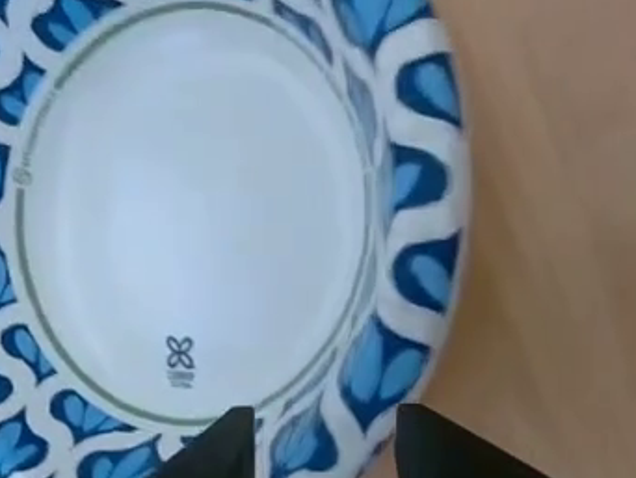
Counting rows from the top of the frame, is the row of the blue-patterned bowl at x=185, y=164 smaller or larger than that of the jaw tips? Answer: smaller
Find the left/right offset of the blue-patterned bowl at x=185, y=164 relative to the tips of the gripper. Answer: 3.6 cm left
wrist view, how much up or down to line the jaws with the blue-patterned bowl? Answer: 3.7 cm up
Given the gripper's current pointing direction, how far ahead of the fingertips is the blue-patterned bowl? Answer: roughly 9.8 cm
